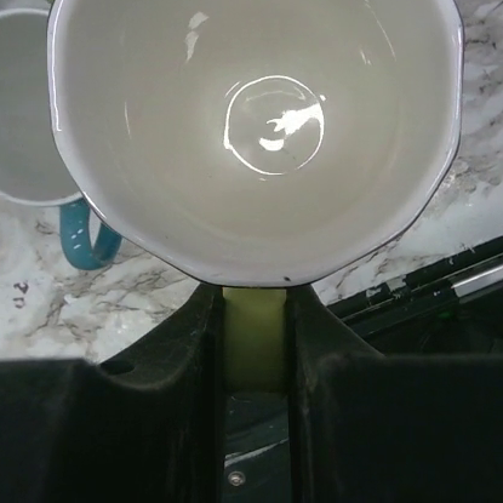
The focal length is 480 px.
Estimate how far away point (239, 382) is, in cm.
11.1
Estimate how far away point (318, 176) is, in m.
0.11
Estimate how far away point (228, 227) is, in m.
0.11
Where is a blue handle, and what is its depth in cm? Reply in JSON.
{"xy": [87, 257], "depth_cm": 22.8}
